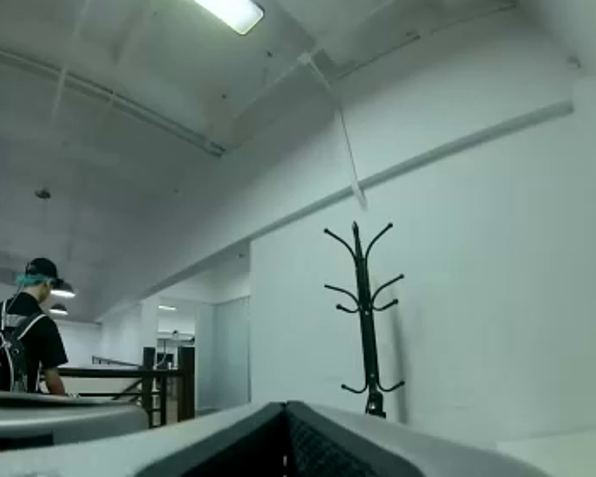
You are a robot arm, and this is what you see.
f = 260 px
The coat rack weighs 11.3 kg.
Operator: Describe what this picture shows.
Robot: A low, upward-looking view of an indoor space with pale walls, a dark coat rack against the wall, and a person in a dark cap and dark shirt with a backpack on the left.
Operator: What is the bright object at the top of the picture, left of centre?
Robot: It is a ceiling light that is switched on.
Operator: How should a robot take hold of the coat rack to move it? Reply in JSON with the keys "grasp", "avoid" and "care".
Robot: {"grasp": "the upright central pole", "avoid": "the thin curved hooks", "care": "keep it upright and move it slowly so it does not tip over"}
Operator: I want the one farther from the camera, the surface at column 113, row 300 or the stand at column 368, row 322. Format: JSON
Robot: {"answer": "surface at column 113, row 300"}
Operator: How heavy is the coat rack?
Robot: 11.3 kg
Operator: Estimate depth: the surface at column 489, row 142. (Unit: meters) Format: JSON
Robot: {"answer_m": 1.2}
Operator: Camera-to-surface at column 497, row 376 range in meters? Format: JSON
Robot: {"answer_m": 0.9}
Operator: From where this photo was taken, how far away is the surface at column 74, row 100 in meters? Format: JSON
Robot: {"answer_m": 2.3}
